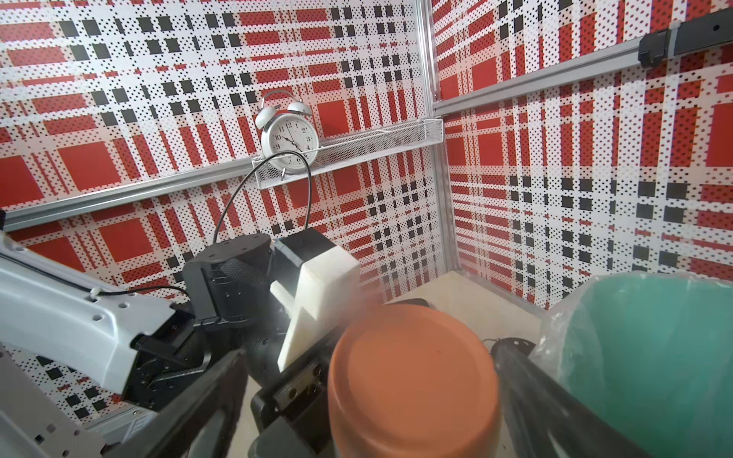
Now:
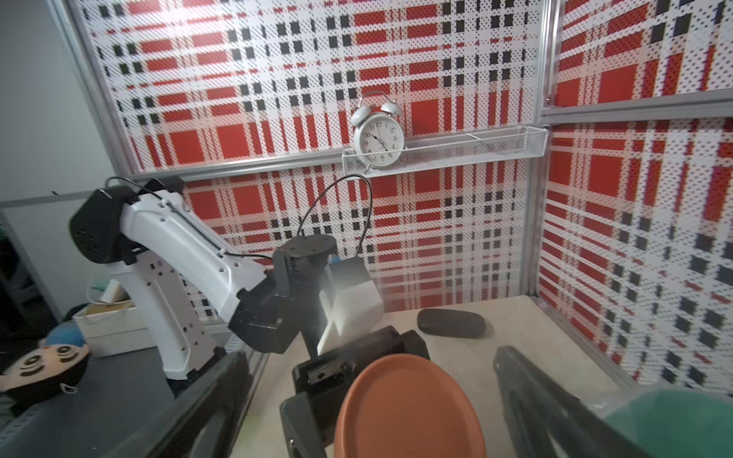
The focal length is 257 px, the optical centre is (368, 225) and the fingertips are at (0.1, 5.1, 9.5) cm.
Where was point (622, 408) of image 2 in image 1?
[578, 306]
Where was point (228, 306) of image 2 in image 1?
[117, 366]
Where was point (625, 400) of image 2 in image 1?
[576, 300]
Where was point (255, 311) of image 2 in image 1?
[165, 358]
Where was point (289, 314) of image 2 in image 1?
[220, 345]
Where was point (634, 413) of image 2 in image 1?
[587, 309]
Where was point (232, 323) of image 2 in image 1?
[129, 388]
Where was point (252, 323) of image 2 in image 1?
[162, 377]
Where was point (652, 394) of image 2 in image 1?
[590, 289]
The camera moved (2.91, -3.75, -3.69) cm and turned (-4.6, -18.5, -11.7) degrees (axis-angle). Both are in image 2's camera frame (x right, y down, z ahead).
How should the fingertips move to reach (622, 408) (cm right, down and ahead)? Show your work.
Match in image 1: (578, 306)
Lens distortion: small
Corrected for the turn = (578, 306) rotated by (4.6, 18.5, 11.7) degrees = (728, 378)
Disparity in x = 728 - 622 = 106 px
Pixels from centre = 728 - 368 = 360 px
Depth = (focal length * move right - pixels from centre * move ahead) / disparity = (257 * 2.91 - 360 * (-3.69)) / 106 = (747.87 - (-1328.4)) / 106 = 2076.27 / 106 = 19.6 cm
Right of the camera ≈ 19.4 cm
Down from the camera ≈ 13.1 cm
Offset = (right, down, depth) - fingertips = (19.4, 13.1, 19.6) - (0.1, 5.1, 9.5) = (19.3, 8.0, 10.1) cm
Would the fingertips close on that exact spot? no
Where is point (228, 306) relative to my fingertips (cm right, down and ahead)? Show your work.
Match in image 1: (117, 366)
Lens distortion: small
Corrected for the turn = (117, 366) rotated by (4.6, 18.5, 11.7) degrees = (233, 281)
Disparity in y = 281 - 306 = -25 px
Pixels from centre = 281 - 225 = 56 px
Depth = (focal length * move down - pixels from centre * move ahead) / disparity = (257 * (-3.75) - 56 * (-3.69)) / (-25) = (-963.75 - (-206.64)) / (-25) = -757.11 / (-25) = 30.3 cm
Right of the camera ≈ -16.6 cm
Down from the camera ≈ 8.9 cm
Offset = (right, down, depth) - fingertips = (-16.6, 8.9, 30.3) - (0.1, 5.1, 9.5) = (-16.7, 3.8, 20.8) cm
Would the fingertips close on that exact spot? no
